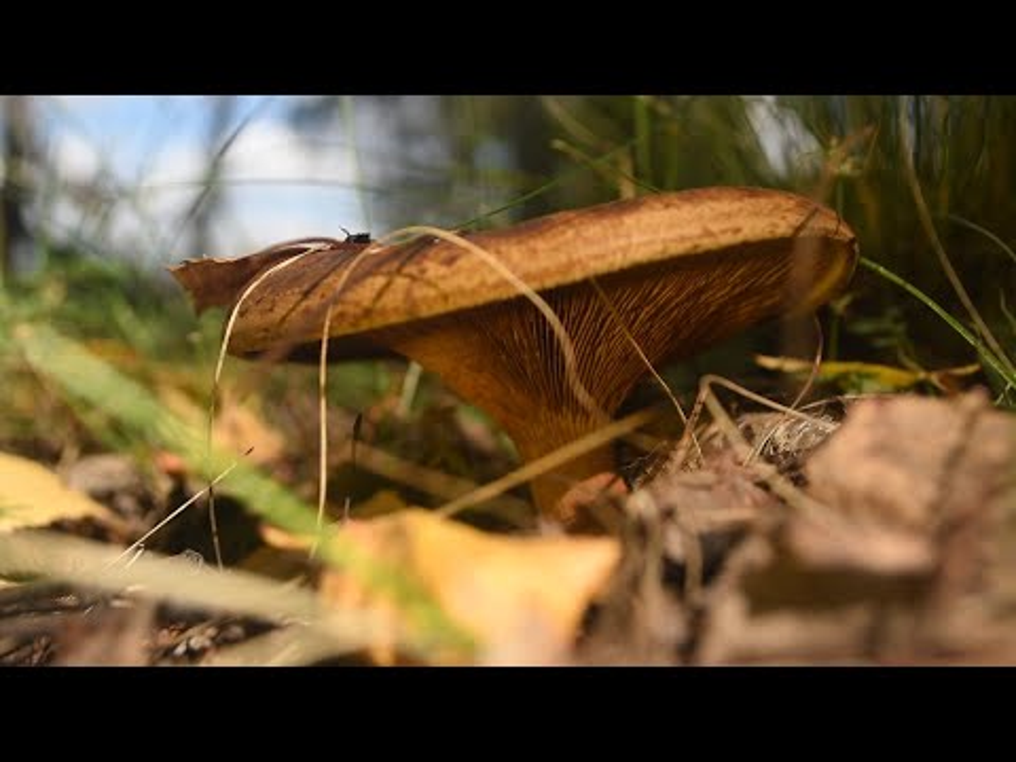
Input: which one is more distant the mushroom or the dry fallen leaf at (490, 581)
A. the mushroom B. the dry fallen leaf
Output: A
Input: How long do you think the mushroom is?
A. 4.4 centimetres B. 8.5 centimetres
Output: B
